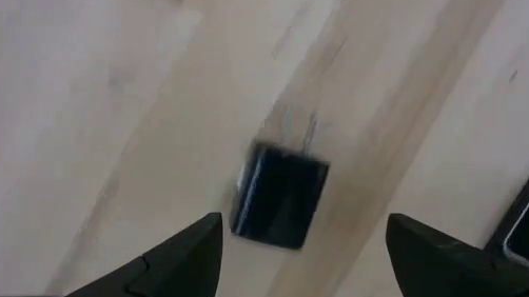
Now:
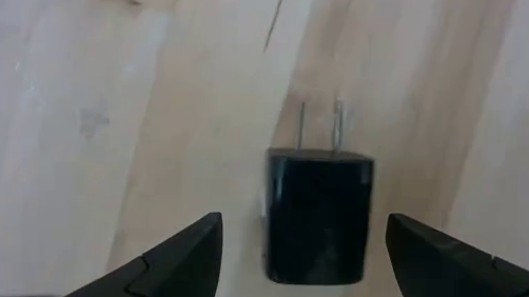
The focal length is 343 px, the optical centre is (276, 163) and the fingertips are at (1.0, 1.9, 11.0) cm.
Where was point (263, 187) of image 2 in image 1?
[244, 165]
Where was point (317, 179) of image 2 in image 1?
[287, 167]
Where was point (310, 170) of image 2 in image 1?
[283, 159]
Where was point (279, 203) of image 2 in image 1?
[255, 179]
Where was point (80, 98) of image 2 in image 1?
[114, 60]
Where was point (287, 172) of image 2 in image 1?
[266, 157]
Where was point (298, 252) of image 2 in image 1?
[259, 219]
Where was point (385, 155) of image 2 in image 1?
[339, 163]
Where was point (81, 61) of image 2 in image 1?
[123, 33]
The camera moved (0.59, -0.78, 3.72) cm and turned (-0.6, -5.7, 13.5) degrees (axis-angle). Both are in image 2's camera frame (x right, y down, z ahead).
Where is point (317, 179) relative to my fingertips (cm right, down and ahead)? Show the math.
Same point in image 1: (287, 167)
Lens distortion: small
Corrected for the turn = (287, 167) rotated by (0.6, 5.7, -13.5) degrees = (321, 157)
Shift in y = 157 − 179 = -22 px
Pixels from centre = 157 − 163 = -6 px
Depth = (focal length × move down − pixels from centre × move ahead) ÷ shift = (343 × (-0.78) − (-6) × 3.72) ÷ (-22) = (-267.54 − (-22.32)) ÷ (-22) = -245.22 ÷ (-22) = 11.1 cm
Right of the camera = (x − centre x) × depth ÷ focal length = (317 − 276) × 11.1 ÷ 343 = 1.3 cm
Down from the camera = (y − centre y) × depth ÷ focal length = (179 − 163) × 11.1 ÷ 343 = 0.5 cm
Offset = (right, down, depth) − fingertips = (1.3, 0.5, 11.1) − (1.0, 1.9, 11.0) = (0.3, -1.4, 0.1) cm
If I closed now, would that point be between the fingertips? maybe
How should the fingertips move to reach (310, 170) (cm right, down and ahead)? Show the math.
Same point in image 1: (283, 159)
Lens distortion: small
Corrected for the turn = (283, 159) rotated by (0.6, 5.7, -13.5) degrees = (315, 150)
Shift in y = 150 − 170 = -20 px
Pixels from centre = 150 − 163 = -13 px
Depth = (focal length × move down − pixels from centre × move ahead) ÷ shift = (343 × (-0.78) − (-13) × 3.72) ÷ (-20) = (-267.54 − (-48.36)) ÷ (-20) = -219.18 ÷ (-20) = 11.0 cm
Right of the camera = (x − centre x) × depth ÷ focal length = (310 − 276) × 11.0 ÷ 343 = 1.1 cm
Down from the camera = (y − centre y) × depth ÷ focal length = (170 − 163) × 11.0 ÷ 343 = 0.2 cm
Offset = (right, down, depth) − fingertips = (1.1, 0.2, 11.0) − (1.0, 1.9, 11.0) = (0.1, -1.7, 0.0) cm
If I closed now, would that point be between the fingertips? maybe
